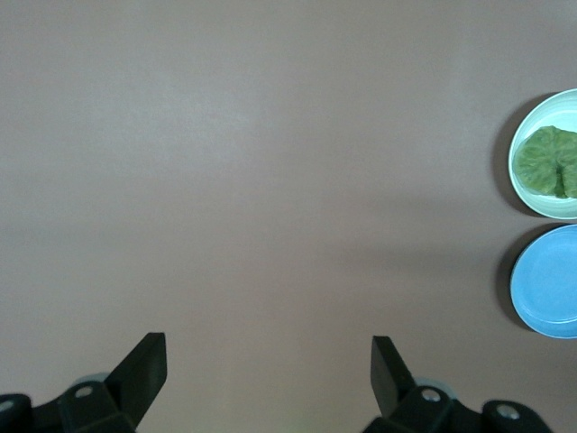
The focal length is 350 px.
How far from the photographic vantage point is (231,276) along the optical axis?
2.017 ft

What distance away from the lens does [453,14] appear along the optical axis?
0.528 metres

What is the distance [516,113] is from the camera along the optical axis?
0.551 meters

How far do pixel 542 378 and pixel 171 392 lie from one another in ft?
2.249

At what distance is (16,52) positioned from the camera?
1.839 feet

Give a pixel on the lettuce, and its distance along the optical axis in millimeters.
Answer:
(547, 161), 555 millimeters

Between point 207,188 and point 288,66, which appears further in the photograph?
point 207,188

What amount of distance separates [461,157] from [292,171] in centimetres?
27.6

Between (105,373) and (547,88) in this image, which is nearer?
(547,88)

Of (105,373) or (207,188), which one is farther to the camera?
(105,373)

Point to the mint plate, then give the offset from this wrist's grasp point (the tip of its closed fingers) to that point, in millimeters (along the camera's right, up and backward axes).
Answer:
[541, 206], offset (417, 85, -398)

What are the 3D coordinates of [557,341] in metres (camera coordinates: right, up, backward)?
(0.474, -0.215, -0.617)

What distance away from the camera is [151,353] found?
13.8 centimetres

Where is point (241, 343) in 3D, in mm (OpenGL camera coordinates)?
(-92, -224, -637)

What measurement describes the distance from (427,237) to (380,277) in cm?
10.4

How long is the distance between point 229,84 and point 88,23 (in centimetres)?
24.1

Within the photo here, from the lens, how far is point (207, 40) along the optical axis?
547mm

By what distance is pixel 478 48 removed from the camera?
21.08 inches

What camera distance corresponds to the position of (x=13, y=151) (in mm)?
589
